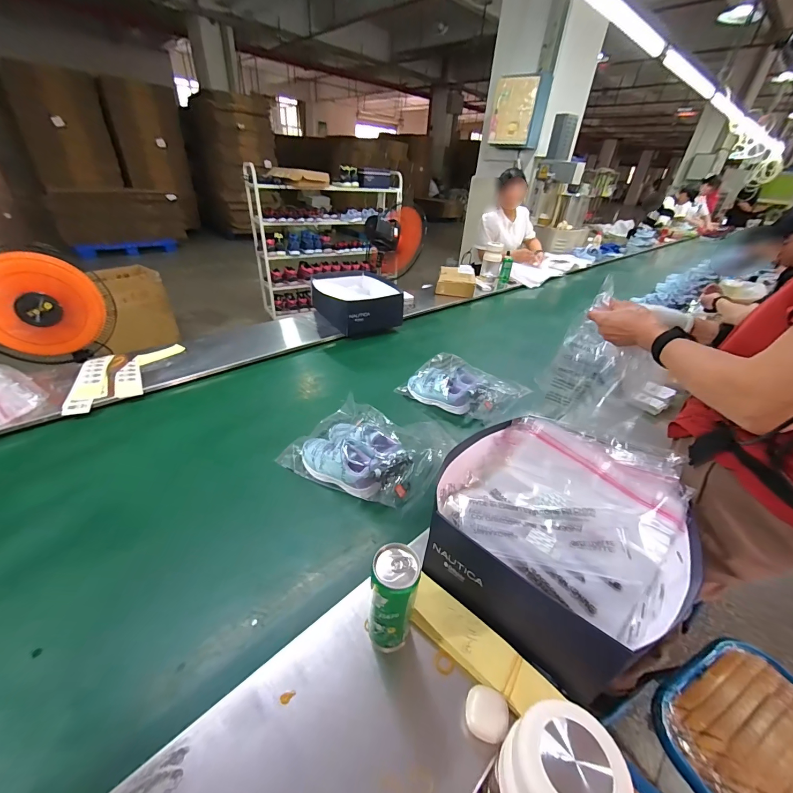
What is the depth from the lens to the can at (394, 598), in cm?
43.1
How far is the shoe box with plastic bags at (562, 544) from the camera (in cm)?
54.5
